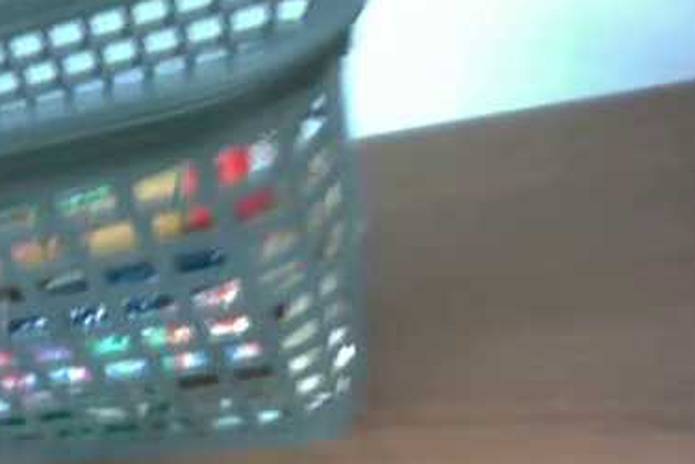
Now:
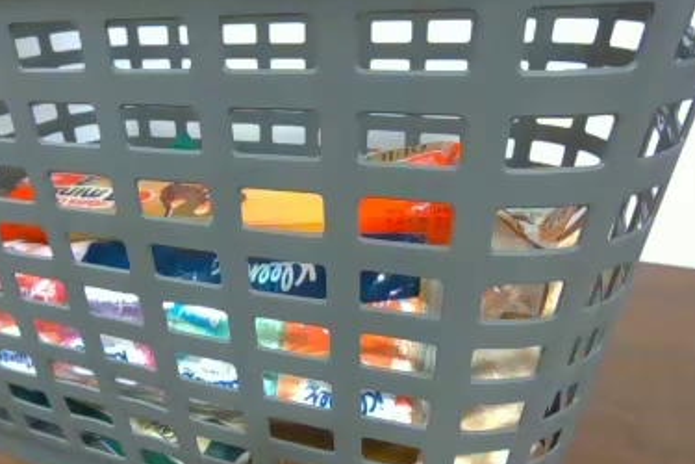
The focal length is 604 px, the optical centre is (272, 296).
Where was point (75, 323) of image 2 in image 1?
[25, 370]
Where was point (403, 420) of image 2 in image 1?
[251, 353]
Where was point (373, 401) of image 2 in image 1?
[232, 350]
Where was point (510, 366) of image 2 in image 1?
[295, 307]
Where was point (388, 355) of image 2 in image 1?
[229, 324]
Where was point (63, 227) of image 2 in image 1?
out of view
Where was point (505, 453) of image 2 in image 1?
[322, 347]
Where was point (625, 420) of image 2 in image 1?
[426, 272]
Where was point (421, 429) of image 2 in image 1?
[264, 356]
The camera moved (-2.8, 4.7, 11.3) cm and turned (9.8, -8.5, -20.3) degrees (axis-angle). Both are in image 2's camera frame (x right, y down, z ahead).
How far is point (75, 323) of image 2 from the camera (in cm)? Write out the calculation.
Match in image 1: (25, 370)
Lens distortion: small
Without the rotation = (25, 370) rotated by (-9.8, 8.5, 20.3) degrees = (91, 396)
Disparity in y = 396 - 323 = 73 px
Pixels from centre = 396 - 296 = 100 px
Depth = (focal length * move down - pixels from centre * move ahead) / disparity = (604 * 4.7 - 100 * 11.3) / 73 = (2838.8 - 1130) / 73 = 1708.8 / 73 = 23.4 cm
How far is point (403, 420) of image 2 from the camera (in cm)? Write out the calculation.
Match in image 1: (251, 353)
Lens distortion: small
Without the rotation = (251, 353) rotated by (-9.8, 8.5, 20.3) degrees = (302, 463)
Disparity in x = 302 - 403 = -101 px
Pixels from centre = 302 - 272 = 30 px
Depth = (focal length * move right - pixels from centre * move ahead) / disparity = (604 * (-2.8) - 30 * 11.3) / (-101) = (-1691.2 - 339) / (-101) = -2030.2 / (-101) = 20.1 cm
